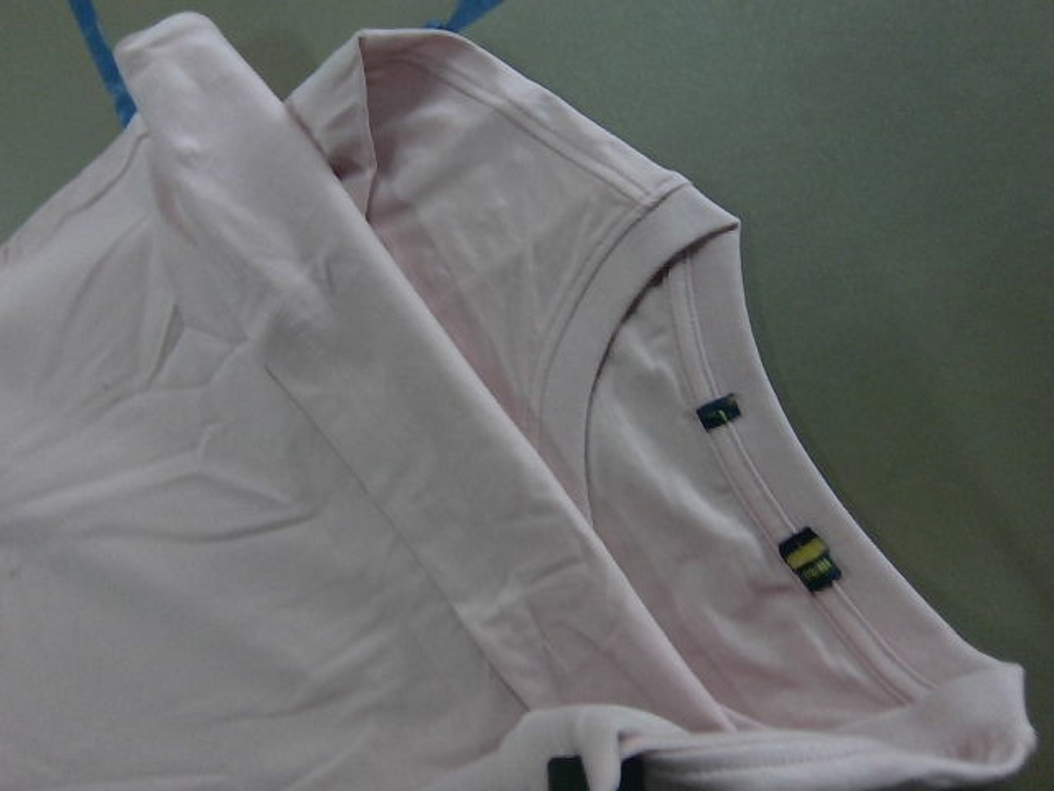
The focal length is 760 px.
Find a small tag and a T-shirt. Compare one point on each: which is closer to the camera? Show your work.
Small tag: at (802, 551), depth ≈ 23.0 cm
T-shirt: at (407, 482), depth ≈ 25.8 cm
Depths: 23.0 < 25.8
Answer: small tag
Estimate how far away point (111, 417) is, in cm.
30.2
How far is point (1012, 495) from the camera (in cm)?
21.8
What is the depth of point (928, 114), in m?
0.23
